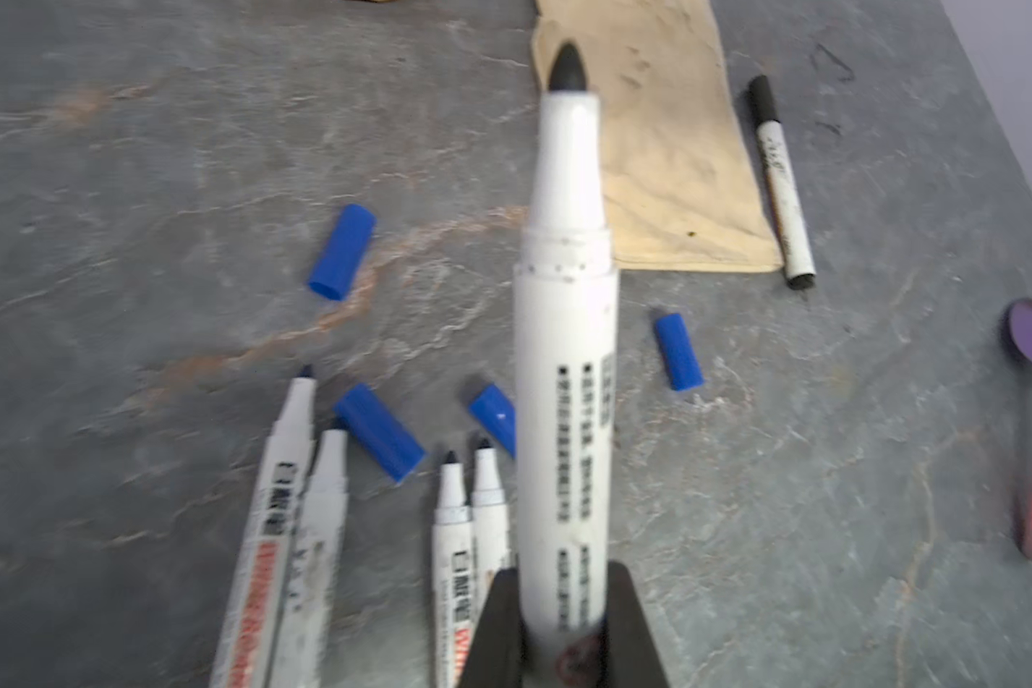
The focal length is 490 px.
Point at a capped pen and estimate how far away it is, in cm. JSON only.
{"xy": [781, 194], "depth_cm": 29.2}
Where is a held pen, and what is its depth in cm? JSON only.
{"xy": [566, 358], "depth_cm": 6.1}
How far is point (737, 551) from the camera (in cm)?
22.4
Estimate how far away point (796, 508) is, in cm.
24.4
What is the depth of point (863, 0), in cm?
43.4
